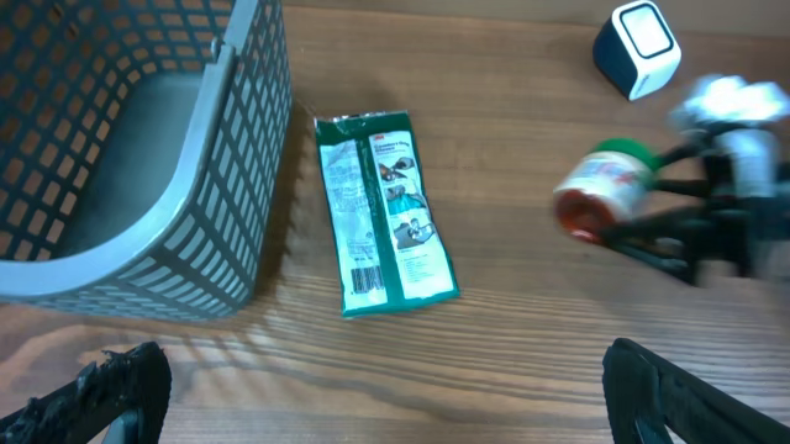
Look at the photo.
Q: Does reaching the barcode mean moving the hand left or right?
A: left
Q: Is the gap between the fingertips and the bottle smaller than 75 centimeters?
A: yep
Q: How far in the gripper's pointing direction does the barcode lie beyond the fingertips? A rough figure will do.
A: 33 centimeters
